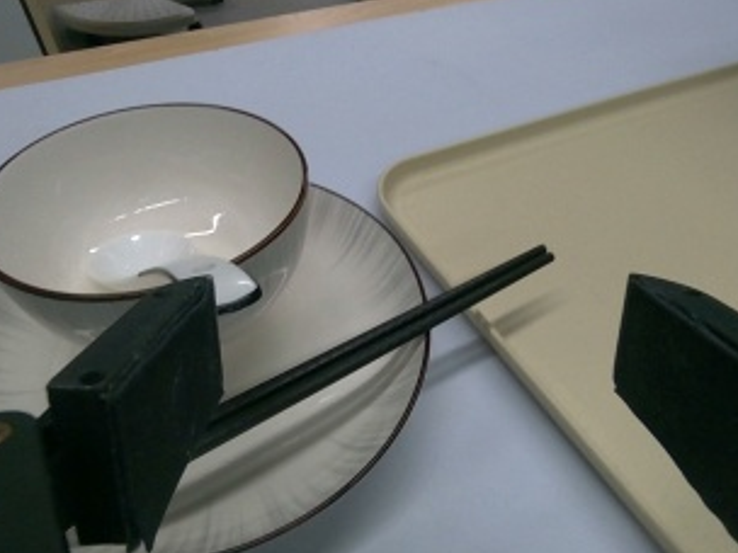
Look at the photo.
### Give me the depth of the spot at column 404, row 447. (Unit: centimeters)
20 centimeters

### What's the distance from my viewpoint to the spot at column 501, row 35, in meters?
0.46 meters

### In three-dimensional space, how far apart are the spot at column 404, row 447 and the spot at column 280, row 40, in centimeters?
37 centimeters

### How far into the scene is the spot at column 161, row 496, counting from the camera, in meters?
0.07 meters

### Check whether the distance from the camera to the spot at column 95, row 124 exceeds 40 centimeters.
no

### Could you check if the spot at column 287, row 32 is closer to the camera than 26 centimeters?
no

